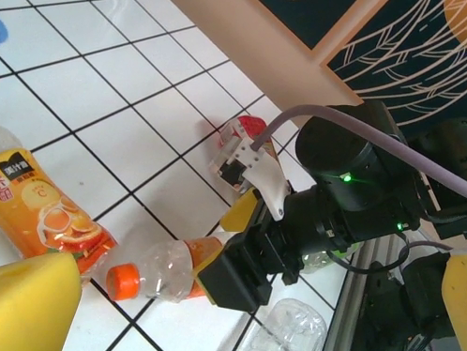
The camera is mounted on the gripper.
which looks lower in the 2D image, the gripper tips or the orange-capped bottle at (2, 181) the gripper tips
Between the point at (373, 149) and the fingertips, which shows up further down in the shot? the fingertips
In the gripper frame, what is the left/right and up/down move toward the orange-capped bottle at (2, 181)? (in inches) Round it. left by 8, down by 4
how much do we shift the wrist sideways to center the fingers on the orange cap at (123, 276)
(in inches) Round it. left by 5
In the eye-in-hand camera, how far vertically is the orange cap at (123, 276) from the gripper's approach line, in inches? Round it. down by 7
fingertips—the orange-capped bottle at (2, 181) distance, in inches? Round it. 11
